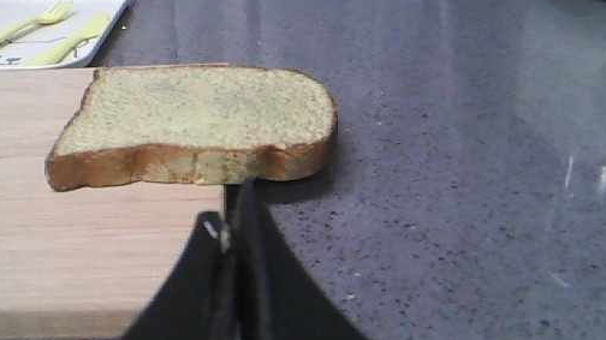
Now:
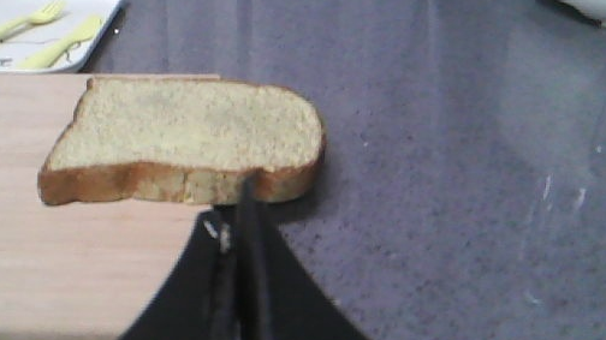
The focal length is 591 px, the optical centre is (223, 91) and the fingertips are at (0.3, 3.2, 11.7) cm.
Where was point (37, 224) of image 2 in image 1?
[46, 208]
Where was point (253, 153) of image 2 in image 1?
[263, 132]
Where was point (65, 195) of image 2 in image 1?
[74, 180]
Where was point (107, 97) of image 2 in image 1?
[114, 86]
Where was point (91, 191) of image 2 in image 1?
[100, 175]
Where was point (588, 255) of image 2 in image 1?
out of view
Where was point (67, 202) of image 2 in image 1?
[76, 187]
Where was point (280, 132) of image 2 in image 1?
[291, 112]
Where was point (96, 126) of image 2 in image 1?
[104, 113]
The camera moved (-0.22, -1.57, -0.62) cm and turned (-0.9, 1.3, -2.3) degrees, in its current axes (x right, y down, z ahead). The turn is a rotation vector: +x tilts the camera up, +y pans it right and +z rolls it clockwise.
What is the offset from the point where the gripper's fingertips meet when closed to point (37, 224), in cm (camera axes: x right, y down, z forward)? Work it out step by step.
Same point in image 1: (46, 208)
Lens distortion: small
With the camera's turn undone = (46, 208) rotated by (0.9, -1.3, 2.3) degrees = (27, 192)
Disparity in y = 192 - 224 = -32 px
Pixels from centre = 192 - 91 = 101 px
Depth = (focal length · move down - pixels from centre · move ahead) / disparity = (591 · (-1.57) - 101 · (-0.62)) / (-32) = (-927.87 - (-62.62)) / (-32) = -865.25 / (-32) = 27.0 cm
Right of the camera = (x - centre x) · depth / focal length = (37 - 223) · 27.0 / 591 = -8.5 cm
Down from the camera = (y - centre y) · depth / focal length = (224 - 91) · 27.0 / 591 = 6.1 cm
Offset = (right, down, depth) - fingertips = (-8.5, 6.1, 27.0) - (0.3, 3.2, 11.7) = (-8.8, 2.9, 15.3) cm
Between the fingers? no
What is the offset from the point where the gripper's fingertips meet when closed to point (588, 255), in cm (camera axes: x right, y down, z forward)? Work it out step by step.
Same point in image 1: out of view, so can't triangulate
Estimated depth ≈ 27.9 cm
Right of the camera ≈ 17.1 cm
Down from the camera ≈ 7.6 cm
Offset = (right, down, depth) - fingertips = (17.1, 7.6, 27.9) - (0.3, 3.2, 11.7) = (16.8, 4.4, 16.2) cm
Between the fingers? no
